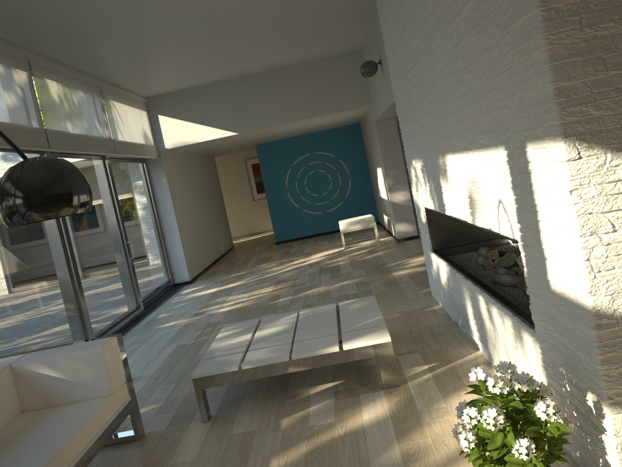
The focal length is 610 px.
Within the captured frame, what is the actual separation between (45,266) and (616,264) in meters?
4.85

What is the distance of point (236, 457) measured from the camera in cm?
313

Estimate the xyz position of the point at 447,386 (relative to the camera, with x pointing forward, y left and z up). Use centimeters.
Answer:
(352, -78, -87)

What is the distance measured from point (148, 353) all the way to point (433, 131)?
3.41 metres

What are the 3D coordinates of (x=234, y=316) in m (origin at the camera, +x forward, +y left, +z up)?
(6.63, 0.83, -0.90)

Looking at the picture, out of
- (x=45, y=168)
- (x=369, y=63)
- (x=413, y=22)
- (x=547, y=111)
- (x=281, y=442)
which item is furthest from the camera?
(x=369, y=63)

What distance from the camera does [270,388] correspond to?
4.09 m

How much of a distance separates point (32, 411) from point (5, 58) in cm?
341

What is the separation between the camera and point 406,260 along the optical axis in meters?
7.93

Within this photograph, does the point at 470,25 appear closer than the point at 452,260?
Yes

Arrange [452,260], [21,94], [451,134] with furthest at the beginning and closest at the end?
[21,94], [452,260], [451,134]

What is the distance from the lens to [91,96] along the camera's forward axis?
725 centimetres

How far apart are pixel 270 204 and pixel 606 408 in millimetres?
11353

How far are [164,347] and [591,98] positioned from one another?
480cm

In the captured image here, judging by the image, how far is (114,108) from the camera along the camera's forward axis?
8.02 metres

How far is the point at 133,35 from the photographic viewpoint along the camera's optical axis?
604 centimetres

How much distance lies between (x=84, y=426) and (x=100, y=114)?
529 centimetres

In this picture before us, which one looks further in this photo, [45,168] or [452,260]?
[452,260]

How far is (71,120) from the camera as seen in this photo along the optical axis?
651 cm

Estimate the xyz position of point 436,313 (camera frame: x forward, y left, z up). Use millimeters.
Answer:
(5114, -1046, -662)

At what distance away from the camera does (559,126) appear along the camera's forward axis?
195 centimetres

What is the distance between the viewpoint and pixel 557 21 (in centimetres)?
191

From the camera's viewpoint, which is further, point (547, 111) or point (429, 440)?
point (429, 440)
